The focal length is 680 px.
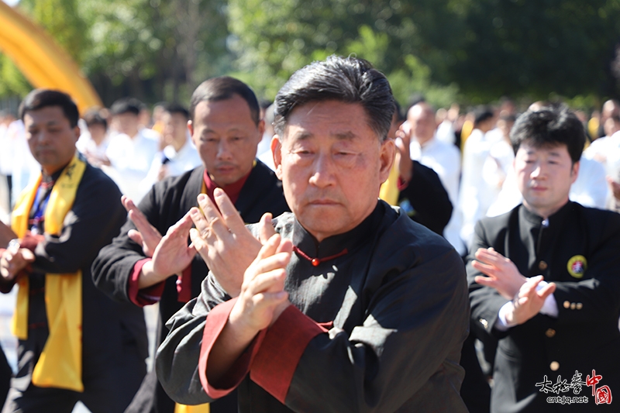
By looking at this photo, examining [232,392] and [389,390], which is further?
[232,392]

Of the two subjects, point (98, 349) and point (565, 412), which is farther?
point (98, 349)

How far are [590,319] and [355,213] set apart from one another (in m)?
1.60

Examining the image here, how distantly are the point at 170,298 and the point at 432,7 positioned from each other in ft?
81.4

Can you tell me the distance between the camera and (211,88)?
10.7 feet

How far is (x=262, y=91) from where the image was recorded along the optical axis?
2573 cm

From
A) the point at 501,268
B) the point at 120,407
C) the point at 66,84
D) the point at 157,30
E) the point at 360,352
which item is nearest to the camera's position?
the point at 360,352

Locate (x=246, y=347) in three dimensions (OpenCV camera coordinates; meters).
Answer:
(-0.15, 0.33, 1.60)

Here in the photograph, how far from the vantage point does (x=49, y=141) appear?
393 centimetres

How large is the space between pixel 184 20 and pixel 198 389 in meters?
36.0

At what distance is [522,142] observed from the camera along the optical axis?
10.6ft

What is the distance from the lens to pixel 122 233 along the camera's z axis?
10.5 feet

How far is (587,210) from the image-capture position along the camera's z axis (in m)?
3.09

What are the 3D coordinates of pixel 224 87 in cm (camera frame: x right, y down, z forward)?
(-41, -57, 326)

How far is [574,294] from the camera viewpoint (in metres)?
2.87

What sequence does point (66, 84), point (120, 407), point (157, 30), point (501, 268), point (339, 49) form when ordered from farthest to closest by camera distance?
point (157, 30), point (339, 49), point (66, 84), point (120, 407), point (501, 268)

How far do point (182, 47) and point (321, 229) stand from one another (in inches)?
1635

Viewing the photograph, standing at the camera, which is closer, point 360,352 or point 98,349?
point 360,352

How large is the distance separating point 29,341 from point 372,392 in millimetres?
2824

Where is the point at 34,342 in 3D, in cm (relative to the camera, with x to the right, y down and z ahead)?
(-153, 76, 378)

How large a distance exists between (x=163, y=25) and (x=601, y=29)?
23113mm

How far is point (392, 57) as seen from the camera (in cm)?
2216

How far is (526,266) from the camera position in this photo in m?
3.14
